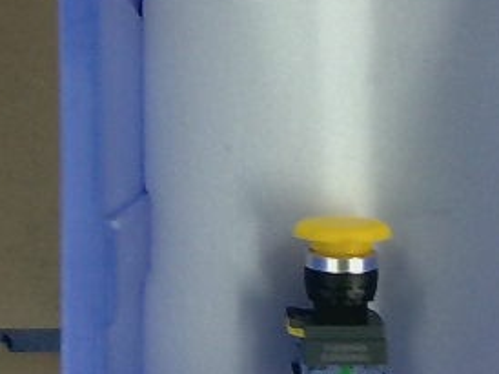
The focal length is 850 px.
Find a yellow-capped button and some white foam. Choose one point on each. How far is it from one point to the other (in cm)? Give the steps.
Yellow-capped button: pixel (334, 236), depth ≈ 32.6 cm
White foam: pixel (350, 26), depth ≈ 36.0 cm
Offset in the image plane ≈ 8.5 cm
Depth offset = 36.0 - 32.6 = 3.4 cm
Distance = √(offset in the image plane² + depth offset²) = √(8.5² + 3.4²) = 9.2 cm
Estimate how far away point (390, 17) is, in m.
0.361
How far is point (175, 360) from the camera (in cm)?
34.8
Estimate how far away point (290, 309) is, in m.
0.343
